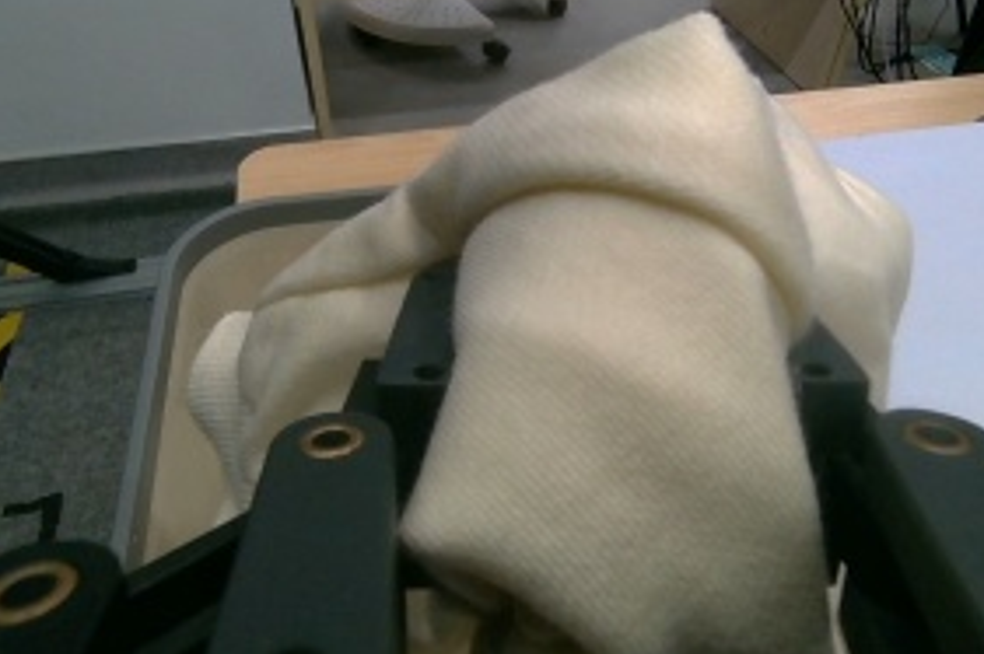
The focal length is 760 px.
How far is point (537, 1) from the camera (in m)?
2.19
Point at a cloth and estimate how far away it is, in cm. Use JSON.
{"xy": [653, 222], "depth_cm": 8.1}
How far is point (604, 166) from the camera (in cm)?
8.3
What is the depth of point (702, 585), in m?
0.07
